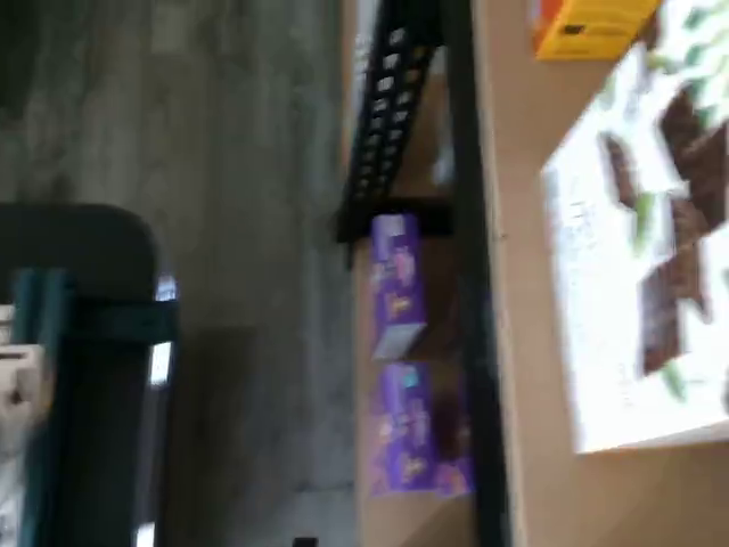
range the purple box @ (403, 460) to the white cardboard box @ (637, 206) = 0.55 m
